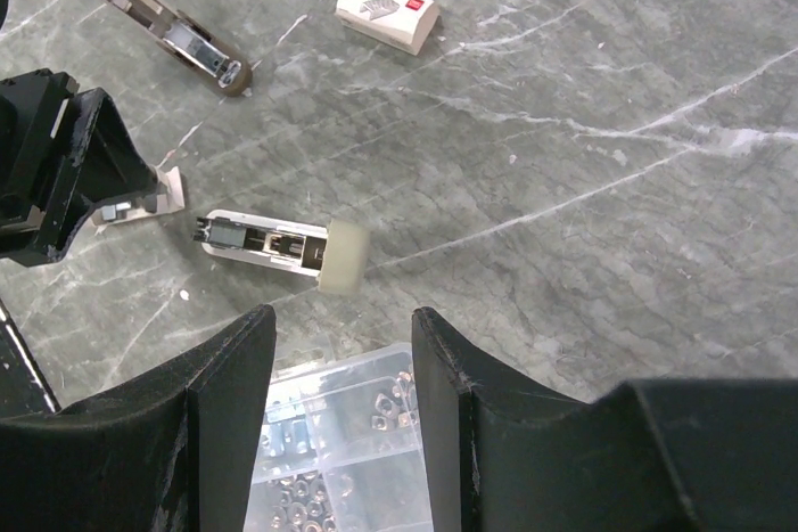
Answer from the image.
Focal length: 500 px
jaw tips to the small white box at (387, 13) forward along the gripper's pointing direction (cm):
20
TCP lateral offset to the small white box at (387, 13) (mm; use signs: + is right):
20
